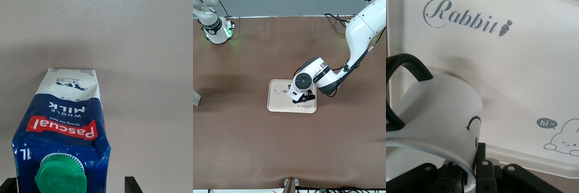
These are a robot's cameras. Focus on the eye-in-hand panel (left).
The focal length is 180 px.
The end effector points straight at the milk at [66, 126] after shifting 0.3 cm left and 5.0 cm up.
